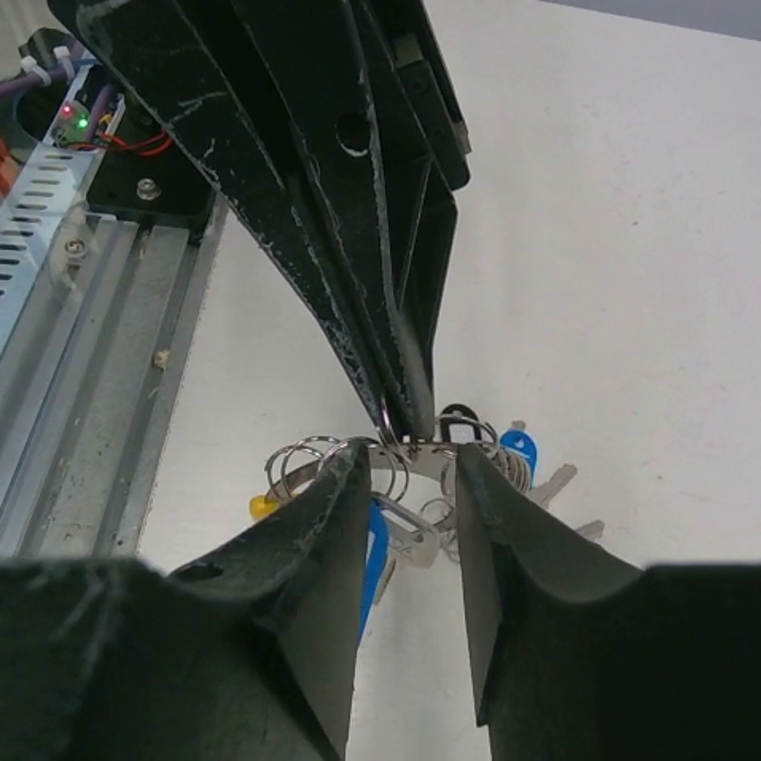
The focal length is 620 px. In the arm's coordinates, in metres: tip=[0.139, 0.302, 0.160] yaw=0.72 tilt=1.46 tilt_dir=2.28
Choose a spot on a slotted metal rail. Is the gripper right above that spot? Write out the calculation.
Slotted metal rail: pixel (51, 316)
Spot straight below the gripper: (367, 604)
Gap right in the image ≈ -0.177 m
Gap up in the image ≈ 0.142 m
Image right, in the arm's axes = (cos(yaw), sin(yaw)) = (cos(0.72), sin(0.72)) = (0.752, 0.659)
Image up, in the arm's axes = (-sin(yaw), cos(yaw)) = (-0.659, 0.752)
Move = gap right × image right + gap up × image up = -0.177 × (0.752, 0.659) + 0.142 × (-0.659, 0.752) = (-0.227, -0.010) m
New position = tip + move = (0.139, 0.302) + (-0.227, -0.010) = (-0.088, 0.292) m
Length of the move = √((-0.227)² + (-0.010)²) = 0.227 m
Lined up (within 0.02 m)? 0.227 ≥ 0.02, so no
